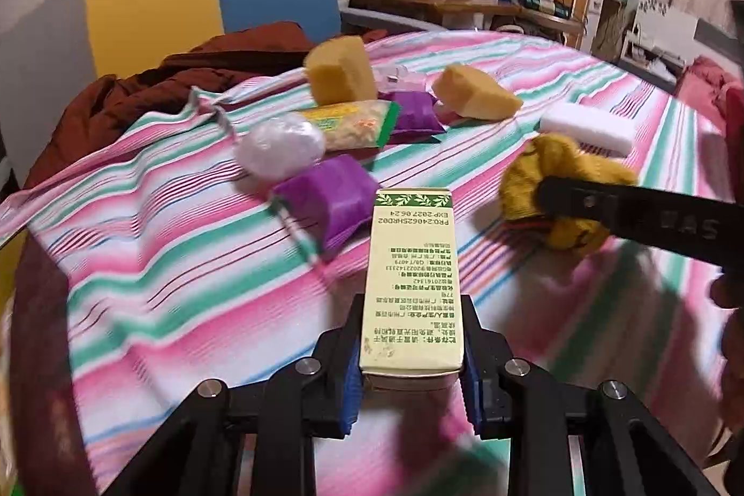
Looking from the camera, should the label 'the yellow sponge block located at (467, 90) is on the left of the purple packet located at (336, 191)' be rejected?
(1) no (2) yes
(2) yes
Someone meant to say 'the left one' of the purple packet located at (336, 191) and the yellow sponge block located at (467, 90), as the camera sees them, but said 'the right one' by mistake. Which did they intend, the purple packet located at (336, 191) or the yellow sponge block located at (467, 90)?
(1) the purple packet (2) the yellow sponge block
(1) the purple packet
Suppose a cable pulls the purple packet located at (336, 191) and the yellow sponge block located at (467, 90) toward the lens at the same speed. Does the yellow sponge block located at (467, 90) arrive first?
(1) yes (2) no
(2) no
